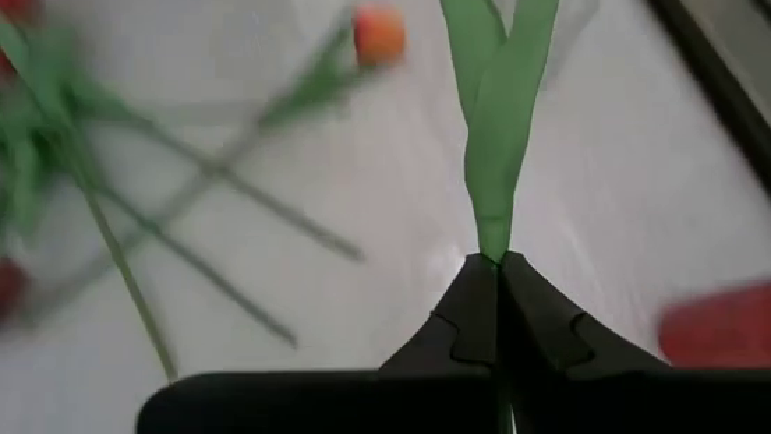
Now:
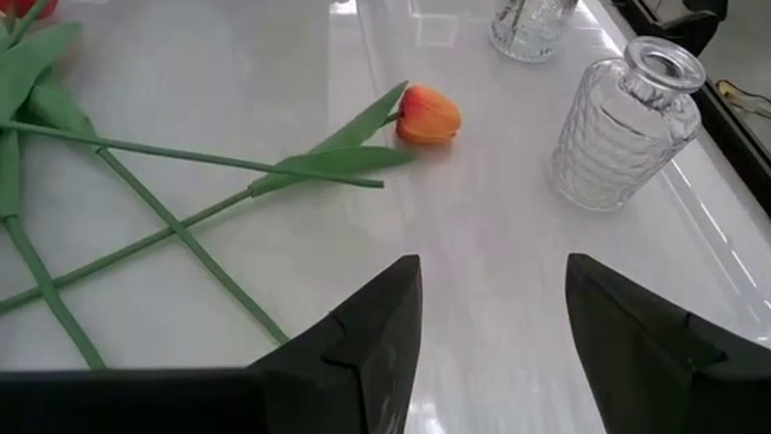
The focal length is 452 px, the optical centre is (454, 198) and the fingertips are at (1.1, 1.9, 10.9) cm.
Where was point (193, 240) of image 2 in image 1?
[230, 175]
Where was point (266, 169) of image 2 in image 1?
[264, 111]
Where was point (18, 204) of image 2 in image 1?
[105, 177]
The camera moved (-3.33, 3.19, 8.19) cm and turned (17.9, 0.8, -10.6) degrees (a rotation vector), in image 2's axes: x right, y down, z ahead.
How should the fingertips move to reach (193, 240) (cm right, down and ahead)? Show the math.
Match in image 1: (230, 175)
Lens distortion: small
Corrected for the turn = (230, 175) rotated by (-17.9, -0.8, 10.6) degrees = (213, 275)
Shift in y = 275 − 240 = 35 px
Pixels from centre = 275 − 198 = 77 px
Depth = (focal length × move down − pixels from centre × move ahead) ÷ shift = (452 × 3.19 − 77 × 8.19) ÷ 35 = (1441.88 − 630.63) ÷ 35 = 811.25 ÷ 35 = 23.2 cm
Right of the camera ≈ -13.6 cm
Down from the camera ≈ 2.2 cm
Offset = (right, down, depth) − fingertips = (-13.6, 2.2, 23.2) − (1.1, 1.9, 10.9) = (-14.7, 0.3, 12.3) cm
Between the fingers? no
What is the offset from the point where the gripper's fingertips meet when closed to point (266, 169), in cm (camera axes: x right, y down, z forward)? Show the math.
Match in image 1: (264, 111)
Lens distortion: small
Corrected for the turn = (264, 111) rotated by (-17.9, -0.8, 10.6) degrees = (267, 219)
Shift in y = 219 − 169 = 50 px
Pixels from centre = 219 − 198 = 21 px
Depth = (focal length × move down − pixels from centre × move ahead) ÷ shift = (452 × 3.19 − 21 × 8.19) ÷ 50 = (1441.88 − 171.99) ÷ 50 = 1269.89 ÷ 50 = 25.4 cm
Right of the camera = (x − centre x) × depth ÷ focal length = (266 − 454) × 25.4 ÷ 452 = -10.6 cm
Down from the camera = (y − centre y) × depth ÷ focal length = (169 − 198) × 25.4 ÷ 452 = -1.6 cm
Offset = (right, down, depth) − fingertips = (-10.6, -1.6, 25.4) − (1.1, 1.9, 10.9) = (-11.7, -3.5, 14.5) cm
Between the fingers? no
